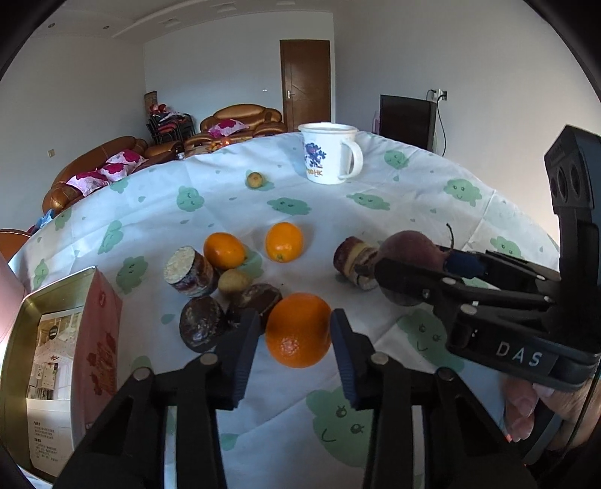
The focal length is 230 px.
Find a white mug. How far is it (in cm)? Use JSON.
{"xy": [331, 154], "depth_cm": 33.4}
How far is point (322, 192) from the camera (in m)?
0.345
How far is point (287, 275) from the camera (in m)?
0.207
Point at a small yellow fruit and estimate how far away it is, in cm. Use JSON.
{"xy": [233, 280], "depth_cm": 17.7}
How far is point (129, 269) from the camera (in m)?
0.219
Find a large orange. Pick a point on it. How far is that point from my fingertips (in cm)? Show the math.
Where the fingertips would meet: pixel (293, 317), depth ≈ 13.1 cm
Large orange: pixel (299, 331), depth ≈ 11.8 cm
Forward = object depth − fingertip depth = 11.8 − 13.1 = -1.3 cm
Right of the fingertips ≈ 0.3 cm
Down from the fingertips ≈ 0.5 cm
Straight-line distance = √(forward² + right² + down²) = √((-1.3)² + 0.3² + 0.5²) = 1.4 cm
